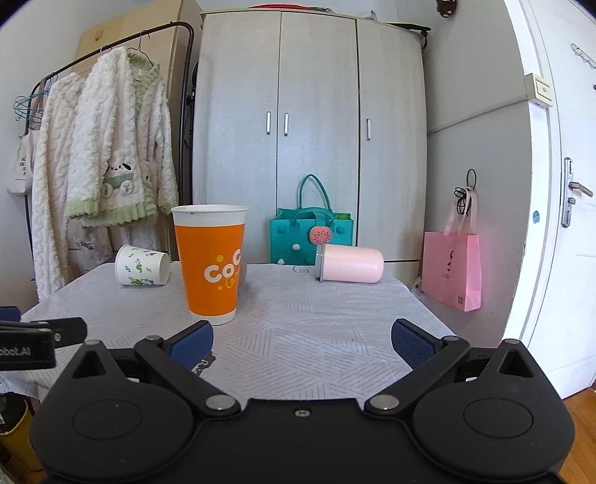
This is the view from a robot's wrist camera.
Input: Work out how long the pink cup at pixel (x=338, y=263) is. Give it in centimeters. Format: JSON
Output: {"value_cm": 11.3}
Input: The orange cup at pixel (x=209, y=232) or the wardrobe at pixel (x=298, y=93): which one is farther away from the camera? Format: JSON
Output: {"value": "wardrobe"}
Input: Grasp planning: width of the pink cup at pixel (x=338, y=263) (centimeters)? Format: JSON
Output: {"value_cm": 5.9}
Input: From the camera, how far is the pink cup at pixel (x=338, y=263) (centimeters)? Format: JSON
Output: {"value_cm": 44.9}
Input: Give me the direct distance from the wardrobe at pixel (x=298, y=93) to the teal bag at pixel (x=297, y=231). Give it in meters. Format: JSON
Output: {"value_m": 0.598}
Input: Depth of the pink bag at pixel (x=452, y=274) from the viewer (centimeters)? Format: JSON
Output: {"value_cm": 88.8}
